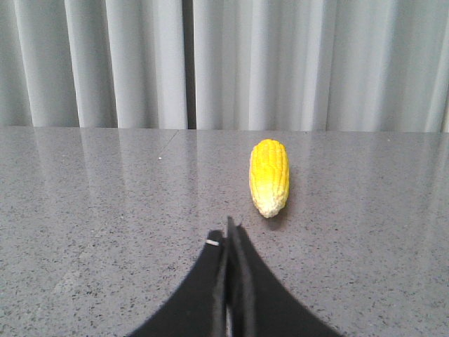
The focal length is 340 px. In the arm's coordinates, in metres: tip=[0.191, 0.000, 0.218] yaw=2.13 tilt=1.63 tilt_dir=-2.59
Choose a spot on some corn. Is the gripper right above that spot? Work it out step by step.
Corn: pixel (270, 176)
Where the gripper would land: below the picture
Offset right in the picture ~ 0.045 m
Offset up in the picture ~ 0.257 m
Picture right, in the arm's axes = (cos(yaw), sin(yaw)) = (cos(2.13), sin(2.13)) = (-0.531, 0.848)
Picture up, in the arm's axes = (-sin(yaw), cos(yaw)) = (-0.848, -0.531)
Move = offset right * picture right + offset up * picture up = 0.045 * (-0.531, 0.848) + 0.257 * (-0.848, -0.531) = (-0.242, -0.098) m
Target = tip + move = (0.191, 0.000) + (-0.242, -0.098) = (-0.051, -0.098) m
Length of the move = sqrt((-0.242)**2 + (-0.098)**2) = 0.261 m
Lined up (within 0.02 m)? 0.261 >= 0.02, so no
